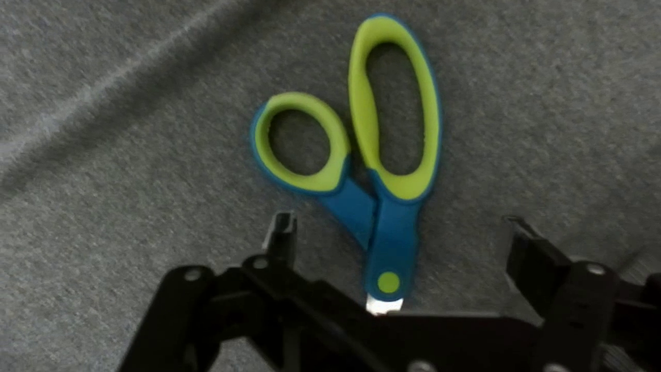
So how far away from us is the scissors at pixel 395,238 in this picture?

Around 0.169 meters

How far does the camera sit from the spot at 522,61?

Around 0.169 meters

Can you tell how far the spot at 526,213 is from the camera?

Around 0.176 meters

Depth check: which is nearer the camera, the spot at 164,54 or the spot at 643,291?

The spot at 643,291

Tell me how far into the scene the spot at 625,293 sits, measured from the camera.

Around 0.111 meters

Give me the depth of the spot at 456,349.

Around 0.084 meters

